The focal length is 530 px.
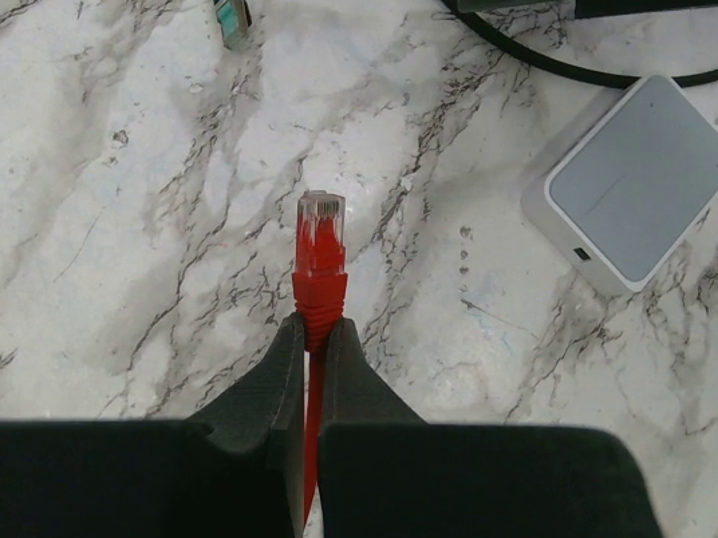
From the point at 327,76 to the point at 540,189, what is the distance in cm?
11.7

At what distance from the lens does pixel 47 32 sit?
0.765 ft

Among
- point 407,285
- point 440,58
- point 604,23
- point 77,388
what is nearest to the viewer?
point 77,388

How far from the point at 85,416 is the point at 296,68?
18.4 cm

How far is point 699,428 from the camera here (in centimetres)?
26.9

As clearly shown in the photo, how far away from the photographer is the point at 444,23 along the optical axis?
27.6 centimetres

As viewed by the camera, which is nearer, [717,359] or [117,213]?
[117,213]

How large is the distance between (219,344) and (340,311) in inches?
4.05

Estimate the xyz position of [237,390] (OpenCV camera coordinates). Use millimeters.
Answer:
(-22, 22, 93)

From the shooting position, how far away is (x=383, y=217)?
0.252 m

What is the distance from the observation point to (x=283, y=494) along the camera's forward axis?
7.3 centimetres

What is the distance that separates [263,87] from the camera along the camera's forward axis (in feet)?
0.820

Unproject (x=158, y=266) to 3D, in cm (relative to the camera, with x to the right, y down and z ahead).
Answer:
(-8.8, -0.1, 22.8)

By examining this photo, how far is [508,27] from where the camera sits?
0.929 feet

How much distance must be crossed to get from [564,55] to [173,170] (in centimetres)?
21.6

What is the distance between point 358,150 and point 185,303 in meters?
0.108

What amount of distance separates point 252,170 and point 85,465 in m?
0.221

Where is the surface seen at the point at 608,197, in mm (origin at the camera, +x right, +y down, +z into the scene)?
(120, -34, 253)

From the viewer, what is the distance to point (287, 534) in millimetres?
79

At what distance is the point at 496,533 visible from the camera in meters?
0.031

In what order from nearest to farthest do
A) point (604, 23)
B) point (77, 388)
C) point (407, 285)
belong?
1. point (77, 388)
2. point (407, 285)
3. point (604, 23)

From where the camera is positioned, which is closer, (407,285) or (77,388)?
(77,388)
